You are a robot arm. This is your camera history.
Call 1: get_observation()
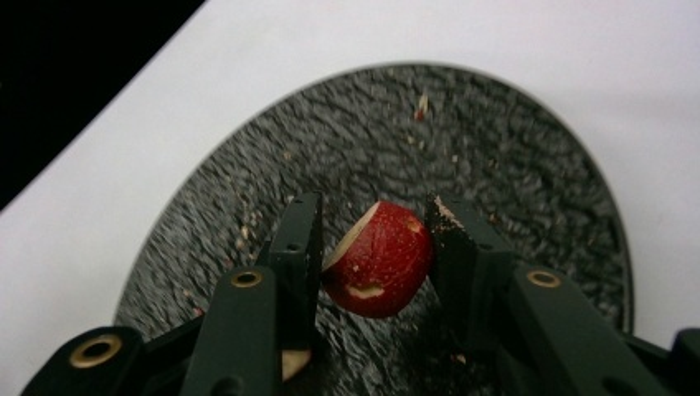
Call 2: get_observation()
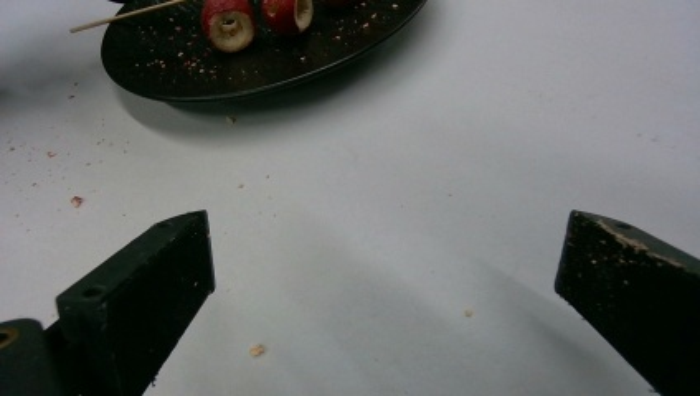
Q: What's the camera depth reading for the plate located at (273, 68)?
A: The plate located at (273, 68) appears at a camera distance of 0.181m.
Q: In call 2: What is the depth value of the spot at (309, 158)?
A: The camera depth at the spot at (309, 158) is 0.162m.
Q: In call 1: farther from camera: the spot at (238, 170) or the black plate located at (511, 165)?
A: Ranking the spot at (238, 170) and the black plate located at (511, 165) by depth, the farther comes out as the spot at (238, 170).
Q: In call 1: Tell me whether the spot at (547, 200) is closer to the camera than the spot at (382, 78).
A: yes
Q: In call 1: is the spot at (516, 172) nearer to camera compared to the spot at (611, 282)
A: no
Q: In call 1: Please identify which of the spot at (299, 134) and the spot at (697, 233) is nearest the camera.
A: Comparing the spot at (299, 134) and the spot at (697, 233), the smaller distance from the camera belongs to the spot at (697, 233).
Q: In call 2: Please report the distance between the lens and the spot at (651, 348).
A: The spot at (651, 348) is at a depth of 0.065m.
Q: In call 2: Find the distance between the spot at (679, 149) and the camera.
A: Relative to the camera, the spot at (679, 149) sits at a depth of 0.134m.
